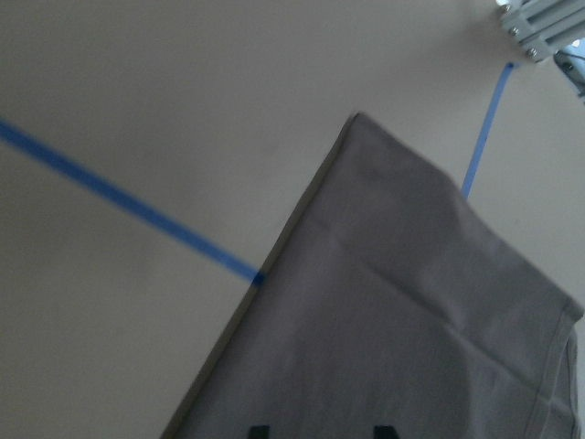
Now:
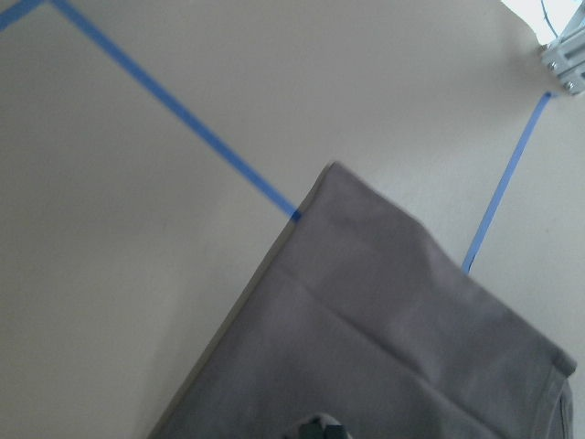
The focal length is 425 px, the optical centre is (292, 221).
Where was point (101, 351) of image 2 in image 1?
[57, 379]
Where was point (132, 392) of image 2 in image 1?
[104, 422]
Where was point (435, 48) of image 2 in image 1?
out of view
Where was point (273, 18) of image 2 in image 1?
out of view
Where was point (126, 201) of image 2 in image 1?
[64, 183]
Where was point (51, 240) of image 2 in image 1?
out of view
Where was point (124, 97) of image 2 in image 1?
[43, 39]
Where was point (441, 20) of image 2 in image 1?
out of view
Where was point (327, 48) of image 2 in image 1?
out of view
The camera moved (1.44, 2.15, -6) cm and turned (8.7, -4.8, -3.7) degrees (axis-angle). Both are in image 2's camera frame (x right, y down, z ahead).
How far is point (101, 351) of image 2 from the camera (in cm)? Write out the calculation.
Match in image 1: (57, 379)
Lens distortion: small
Without the rotation = (57, 379) rotated by (-8.7, 4.8, 3.7) degrees = (76, 433)
Parallax in y = 433 - 351 = 82 px
Pixels from centre = 433 - 221 = 212 px
Depth = (focal length * move down - pixels from centre * move ahead) / parallax = (425 * 2.15 - 212 * (-6)) / 82 = (913.75 - (-1272)) / 82 = 2185.75 / 82 = 26.7 cm
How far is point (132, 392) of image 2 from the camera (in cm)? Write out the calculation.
Match in image 1: (104, 422)
Lens distortion: small
Without the rotation = (104, 422) rotated by (-8.7, 4.8, 3.7) degrees = (116, 486)
Parallax in y = 486 - 392 = 94 px
Pixels from centre = 486 - 221 = 265 px
Depth = (focal length * move down - pixels from centre * move ahead) / parallax = (425 * 2.15 - 265 * (-6)) / 94 = (913.75 - (-1590)) / 94 = 2503.75 / 94 = 26.6 cm
